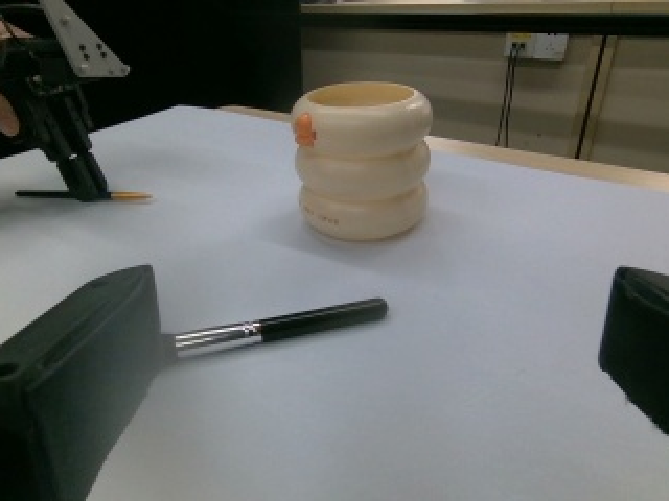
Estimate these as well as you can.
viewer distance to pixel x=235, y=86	1.54 m
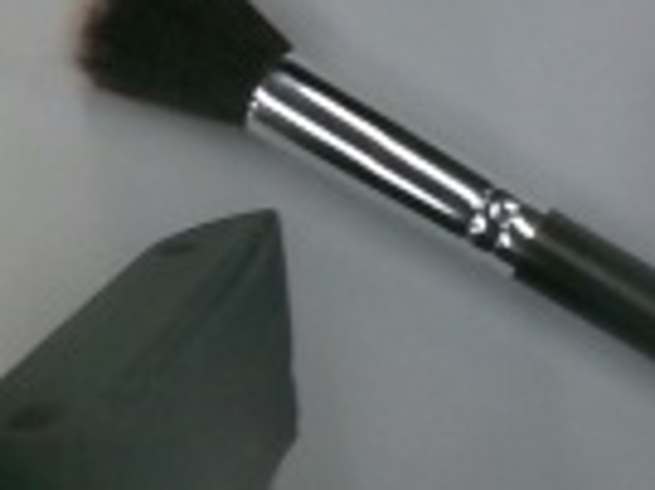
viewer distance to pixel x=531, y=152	0.16 m
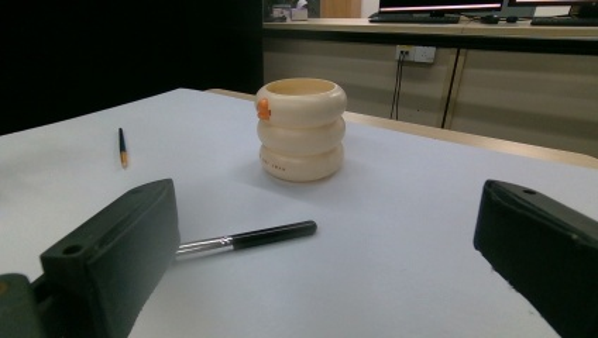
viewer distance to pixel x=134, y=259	0.07 m
